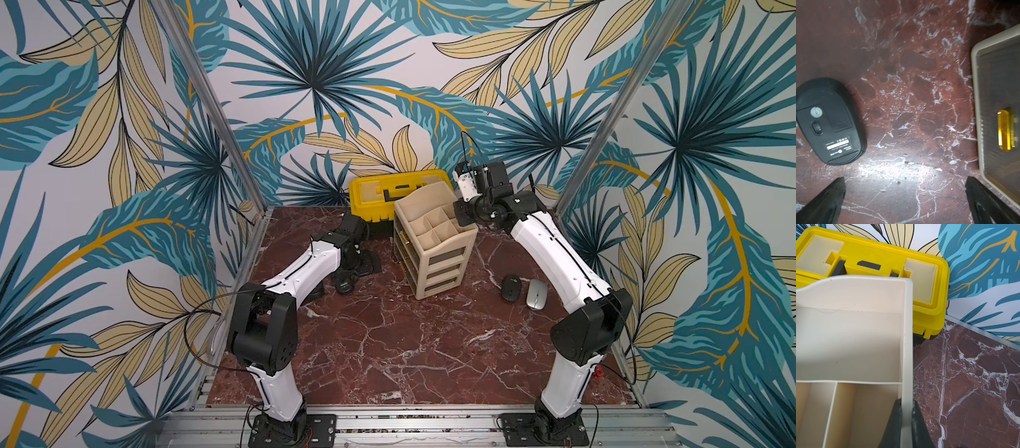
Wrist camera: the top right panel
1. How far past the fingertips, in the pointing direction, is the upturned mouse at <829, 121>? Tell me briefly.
Something like 5.2 cm.
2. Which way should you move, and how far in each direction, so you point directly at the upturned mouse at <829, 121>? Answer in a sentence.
Correction is 8.1 cm left and 2.0 cm up.
